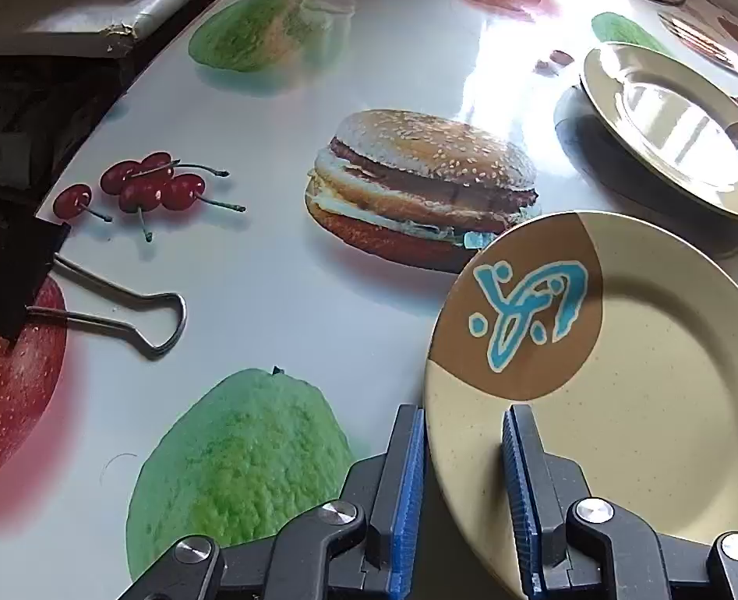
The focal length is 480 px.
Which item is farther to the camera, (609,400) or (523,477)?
(609,400)

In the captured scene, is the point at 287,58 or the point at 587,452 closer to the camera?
the point at 587,452

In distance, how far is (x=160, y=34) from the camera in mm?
275

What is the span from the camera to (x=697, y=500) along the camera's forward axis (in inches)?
4.80

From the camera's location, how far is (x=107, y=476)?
0.413 ft

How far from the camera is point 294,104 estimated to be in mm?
205

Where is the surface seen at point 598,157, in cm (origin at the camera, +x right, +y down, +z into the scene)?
(11.1, -7.2, 21.0)

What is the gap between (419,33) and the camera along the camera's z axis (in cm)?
24.4

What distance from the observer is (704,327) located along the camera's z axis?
5.81 inches

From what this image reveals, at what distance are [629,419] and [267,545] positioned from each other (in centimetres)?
11.7

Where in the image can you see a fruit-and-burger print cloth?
(308, 259)

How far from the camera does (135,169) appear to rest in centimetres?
18.0

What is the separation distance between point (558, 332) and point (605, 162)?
4.62 inches

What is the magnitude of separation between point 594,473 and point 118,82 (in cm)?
35.7

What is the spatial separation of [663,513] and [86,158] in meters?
0.263

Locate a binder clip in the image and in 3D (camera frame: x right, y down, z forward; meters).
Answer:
(82, 306), at (-0.105, 0.002, 0.151)

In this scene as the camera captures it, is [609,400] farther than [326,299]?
No

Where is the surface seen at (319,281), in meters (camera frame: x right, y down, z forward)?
(-0.017, -0.006, 0.164)

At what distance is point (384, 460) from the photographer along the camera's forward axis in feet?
0.324
